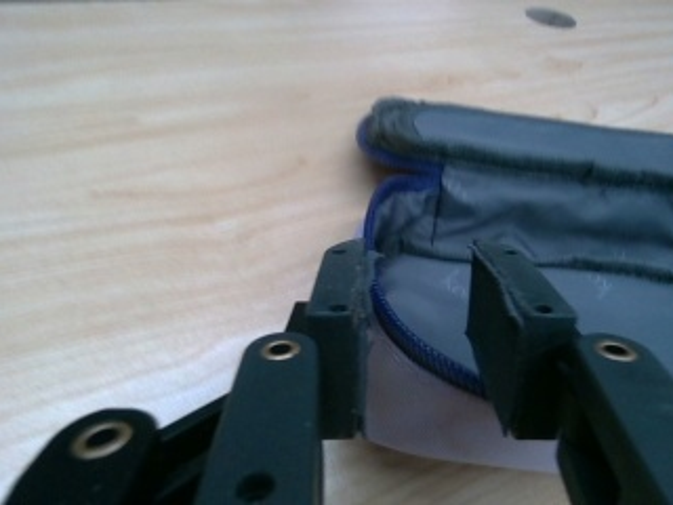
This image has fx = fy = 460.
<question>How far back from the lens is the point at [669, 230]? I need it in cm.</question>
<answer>19.1 cm.</answer>
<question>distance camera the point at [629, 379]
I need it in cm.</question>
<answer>5.9 cm.</answer>
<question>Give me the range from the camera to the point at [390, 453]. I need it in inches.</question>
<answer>5.5 in.</answer>
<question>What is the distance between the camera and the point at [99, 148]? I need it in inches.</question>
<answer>9.3 in.</answer>
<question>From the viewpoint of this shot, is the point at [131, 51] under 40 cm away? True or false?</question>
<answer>True.</answer>
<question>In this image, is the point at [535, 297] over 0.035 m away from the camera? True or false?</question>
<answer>True.</answer>
